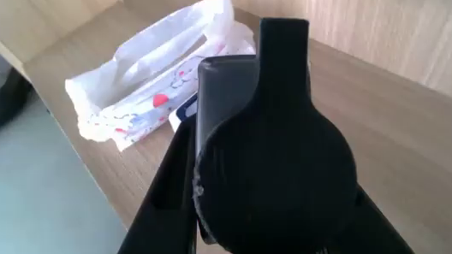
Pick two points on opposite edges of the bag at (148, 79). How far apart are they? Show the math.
Real span: about 34.8 cm
Edge pixels: (78, 126), (236, 22)
Span in the image = sqrt((236 - 78)^2 + (126 - 22)^2) = 189 px
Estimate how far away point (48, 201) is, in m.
1.409
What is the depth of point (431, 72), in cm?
39.3
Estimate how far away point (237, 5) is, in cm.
63.2
